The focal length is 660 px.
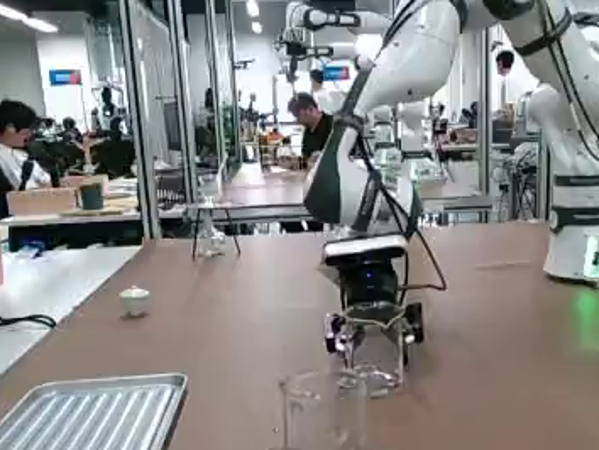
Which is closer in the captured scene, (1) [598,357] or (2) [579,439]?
(2) [579,439]

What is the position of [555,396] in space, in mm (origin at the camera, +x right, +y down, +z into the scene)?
(305, 204, 741)

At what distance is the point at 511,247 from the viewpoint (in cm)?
156.9

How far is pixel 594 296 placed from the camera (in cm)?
112.5

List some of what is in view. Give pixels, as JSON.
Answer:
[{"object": "beaker", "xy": [369, 349]}]

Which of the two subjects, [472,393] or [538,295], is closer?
[472,393]

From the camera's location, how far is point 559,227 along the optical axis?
1.262m

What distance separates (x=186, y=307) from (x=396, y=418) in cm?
60.4

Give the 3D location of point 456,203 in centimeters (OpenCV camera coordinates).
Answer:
(63.1, -8.5, 260.3)

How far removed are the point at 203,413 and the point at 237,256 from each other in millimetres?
896

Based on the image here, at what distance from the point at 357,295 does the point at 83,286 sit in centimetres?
77.2

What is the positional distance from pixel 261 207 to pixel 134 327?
1.509 metres

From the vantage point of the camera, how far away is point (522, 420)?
2.265 feet

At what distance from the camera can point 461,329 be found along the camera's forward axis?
100.7cm

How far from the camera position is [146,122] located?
1958 mm

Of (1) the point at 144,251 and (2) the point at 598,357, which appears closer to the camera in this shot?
(2) the point at 598,357

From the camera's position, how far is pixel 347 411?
0.137 meters

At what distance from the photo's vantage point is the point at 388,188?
3.287ft
